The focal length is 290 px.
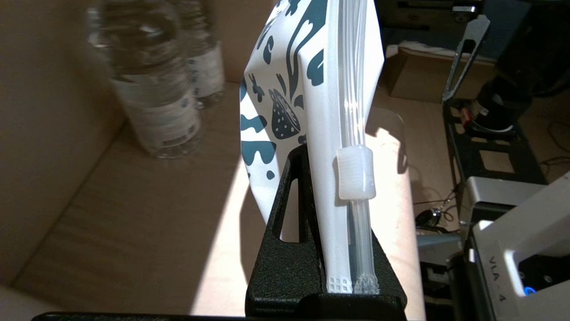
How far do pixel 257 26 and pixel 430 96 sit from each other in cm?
139.5

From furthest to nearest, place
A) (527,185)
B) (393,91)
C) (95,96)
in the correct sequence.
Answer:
(393,91) → (527,185) → (95,96)

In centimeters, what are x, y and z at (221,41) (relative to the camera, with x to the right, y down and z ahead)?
(-8.2, -15.9, 36.6)

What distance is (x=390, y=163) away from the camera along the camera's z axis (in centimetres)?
35.3

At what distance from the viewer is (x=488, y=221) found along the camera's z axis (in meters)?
0.458

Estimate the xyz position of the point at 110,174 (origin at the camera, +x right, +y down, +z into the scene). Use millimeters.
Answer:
(-190, 8, 312)

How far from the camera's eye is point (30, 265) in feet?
0.818

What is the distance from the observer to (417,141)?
135.6 centimetres

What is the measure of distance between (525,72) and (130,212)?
602 mm

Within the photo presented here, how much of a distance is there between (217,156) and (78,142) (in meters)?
0.139

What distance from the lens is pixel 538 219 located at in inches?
13.69

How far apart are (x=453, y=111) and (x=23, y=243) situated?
713 millimetres

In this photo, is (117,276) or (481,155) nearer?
(117,276)

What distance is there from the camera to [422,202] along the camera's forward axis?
117.1 cm

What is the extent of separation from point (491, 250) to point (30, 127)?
56.3cm

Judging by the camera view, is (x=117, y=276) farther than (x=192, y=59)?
No

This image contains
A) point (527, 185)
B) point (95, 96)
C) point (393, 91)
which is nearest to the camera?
point (95, 96)

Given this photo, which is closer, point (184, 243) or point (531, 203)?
point (184, 243)

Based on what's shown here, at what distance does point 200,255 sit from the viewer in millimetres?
271

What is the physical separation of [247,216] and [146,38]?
7.26 inches

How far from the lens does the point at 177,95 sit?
10.95 inches

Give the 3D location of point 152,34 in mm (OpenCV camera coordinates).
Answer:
(-106, -105, 228)

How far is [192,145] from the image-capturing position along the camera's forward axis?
0.342 meters
